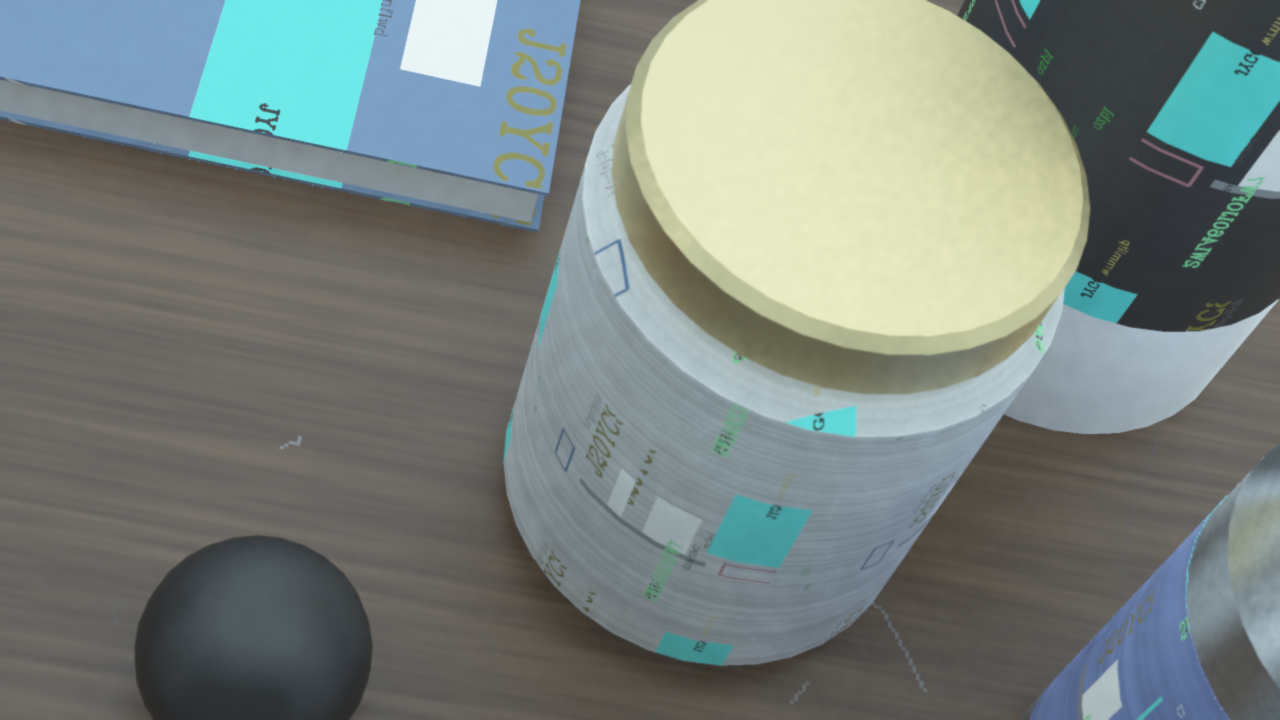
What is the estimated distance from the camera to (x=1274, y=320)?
1.470 ft

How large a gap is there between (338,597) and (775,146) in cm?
10.5

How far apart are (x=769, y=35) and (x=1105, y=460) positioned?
0.15 meters

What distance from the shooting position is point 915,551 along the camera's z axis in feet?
1.29

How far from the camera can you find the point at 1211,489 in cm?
41.7

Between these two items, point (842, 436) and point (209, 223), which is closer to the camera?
point (842, 436)

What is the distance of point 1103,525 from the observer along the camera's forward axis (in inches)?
15.99

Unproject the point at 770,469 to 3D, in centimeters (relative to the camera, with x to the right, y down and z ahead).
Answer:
(2.1, 1.7, 30.4)

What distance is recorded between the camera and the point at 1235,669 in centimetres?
28.4

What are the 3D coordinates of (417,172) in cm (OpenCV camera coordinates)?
(-4.7, -3.9, 40.7)

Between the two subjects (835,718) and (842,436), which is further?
(835,718)

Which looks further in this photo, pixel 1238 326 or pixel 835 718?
pixel 1238 326

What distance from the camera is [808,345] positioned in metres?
0.28

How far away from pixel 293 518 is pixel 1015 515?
0.15 meters

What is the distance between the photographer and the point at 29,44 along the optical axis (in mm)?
399

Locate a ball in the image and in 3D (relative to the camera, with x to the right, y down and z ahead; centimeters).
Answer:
[253, 636], at (-6.2, 4.4, 31.1)

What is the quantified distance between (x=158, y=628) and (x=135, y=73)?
0.14 m

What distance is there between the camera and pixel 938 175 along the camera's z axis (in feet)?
0.98
